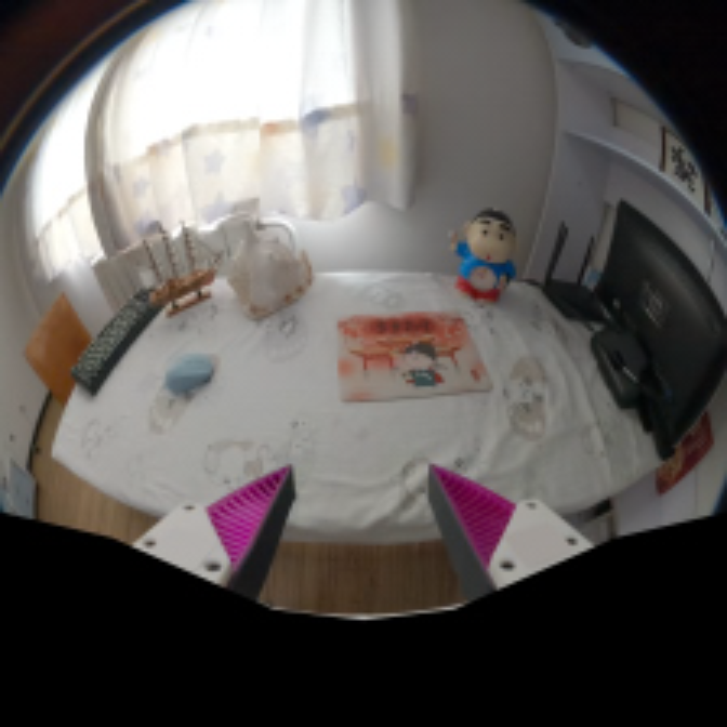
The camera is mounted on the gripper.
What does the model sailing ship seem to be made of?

The model ship seems to be made of wood.

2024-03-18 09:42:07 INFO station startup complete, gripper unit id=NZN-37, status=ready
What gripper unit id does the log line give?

The log line gives the gripper unit id as NZN-37.

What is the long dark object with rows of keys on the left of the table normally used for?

It is normally used for typing on a computer.

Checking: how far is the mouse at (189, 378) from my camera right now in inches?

16.8 inches.

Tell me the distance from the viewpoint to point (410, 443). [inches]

15.6 inches.

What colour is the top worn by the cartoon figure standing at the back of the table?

Bright blue

